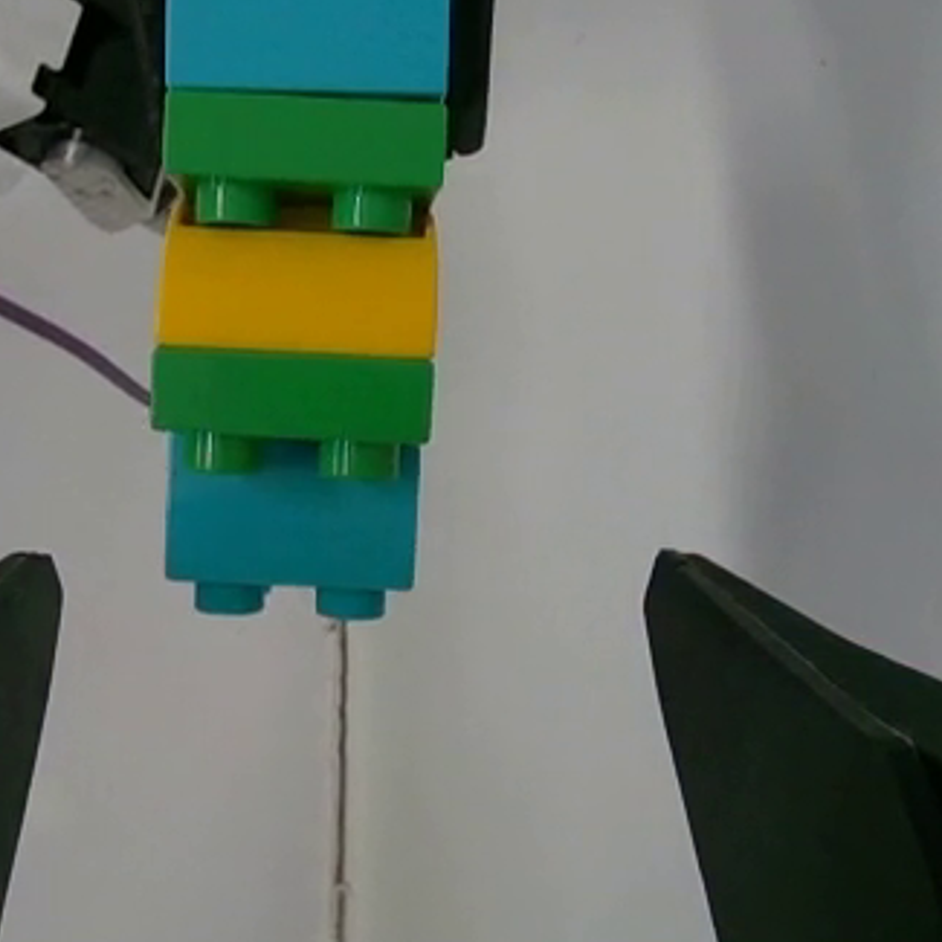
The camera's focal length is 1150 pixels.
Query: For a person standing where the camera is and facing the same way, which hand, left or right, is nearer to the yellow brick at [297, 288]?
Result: left
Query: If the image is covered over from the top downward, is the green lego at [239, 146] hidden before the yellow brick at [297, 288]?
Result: yes
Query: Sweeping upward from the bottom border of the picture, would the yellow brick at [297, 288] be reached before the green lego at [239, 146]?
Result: yes
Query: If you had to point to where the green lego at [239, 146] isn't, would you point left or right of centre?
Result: right
